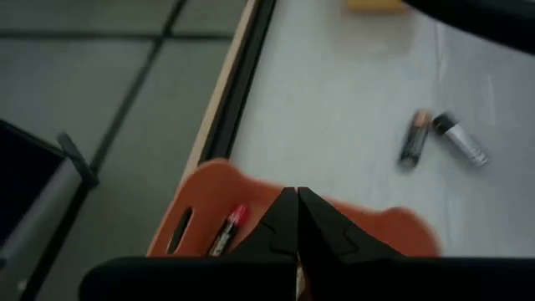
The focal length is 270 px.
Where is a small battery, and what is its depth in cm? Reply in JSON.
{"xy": [419, 129], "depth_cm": 21.4}
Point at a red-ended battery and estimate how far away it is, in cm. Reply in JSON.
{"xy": [238, 216], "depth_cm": 20.3}
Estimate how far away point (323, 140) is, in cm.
23.6
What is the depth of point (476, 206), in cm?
19.1
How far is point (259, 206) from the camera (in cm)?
21.4
